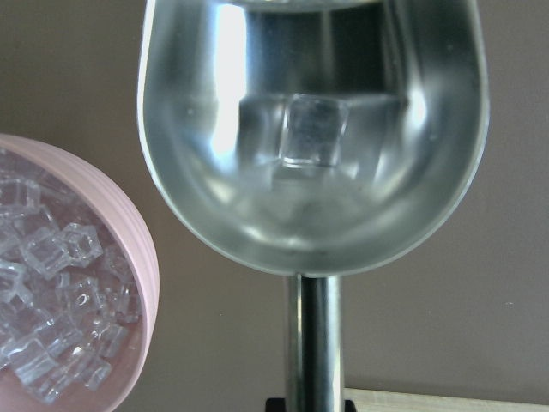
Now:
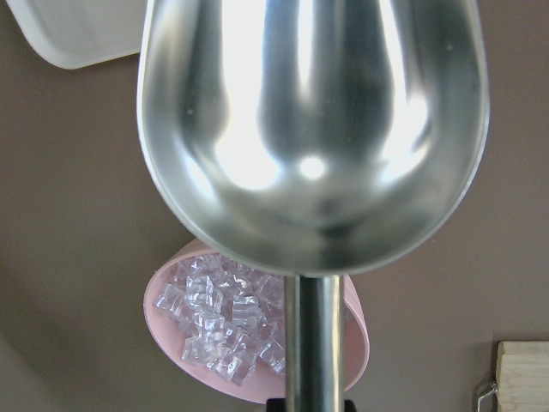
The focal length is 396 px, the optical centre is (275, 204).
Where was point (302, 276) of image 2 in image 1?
on the gripper
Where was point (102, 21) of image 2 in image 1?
out of view
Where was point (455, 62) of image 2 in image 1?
moved
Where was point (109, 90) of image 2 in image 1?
out of view
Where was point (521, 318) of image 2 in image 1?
[359, 357]
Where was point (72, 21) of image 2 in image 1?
out of view
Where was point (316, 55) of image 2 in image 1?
out of view
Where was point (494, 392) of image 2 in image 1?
out of view
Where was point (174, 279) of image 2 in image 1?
out of view
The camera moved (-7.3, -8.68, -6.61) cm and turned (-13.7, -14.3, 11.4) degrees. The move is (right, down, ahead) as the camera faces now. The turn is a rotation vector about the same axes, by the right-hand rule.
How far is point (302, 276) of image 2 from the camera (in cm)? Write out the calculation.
In image 1: it moves with the camera, so can't triangulate
Depth ≈ 10.8 cm
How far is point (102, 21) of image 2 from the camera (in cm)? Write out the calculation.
In image 1: out of view, so can't triangulate
Depth ≈ 31.2 cm
